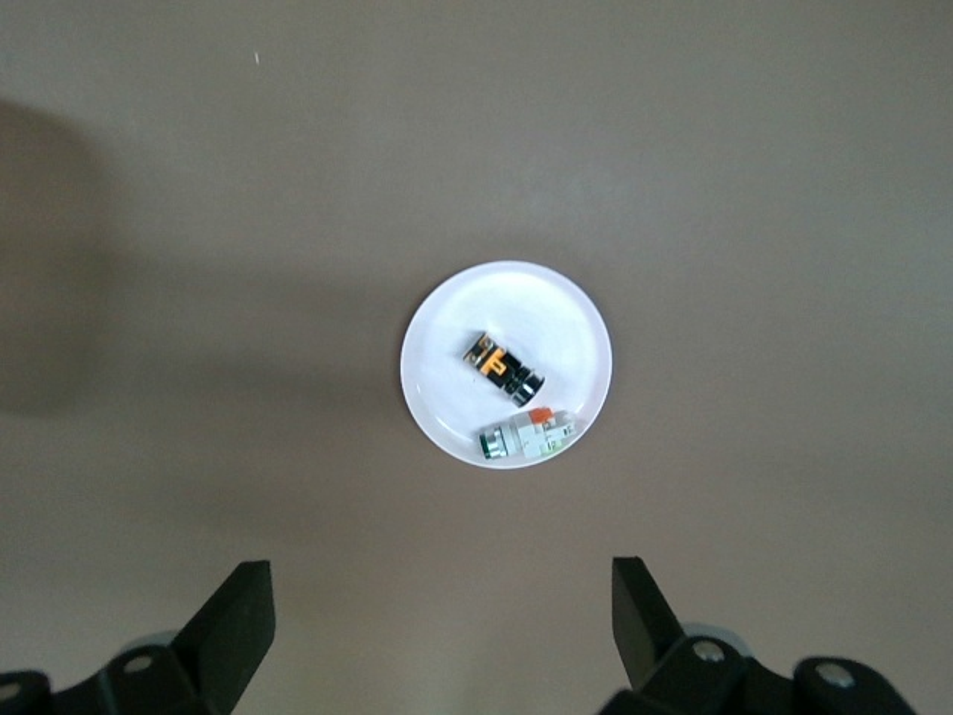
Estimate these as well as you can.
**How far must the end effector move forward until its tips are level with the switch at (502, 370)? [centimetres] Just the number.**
31.7

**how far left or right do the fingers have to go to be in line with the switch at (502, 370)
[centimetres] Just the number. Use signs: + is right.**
3.2

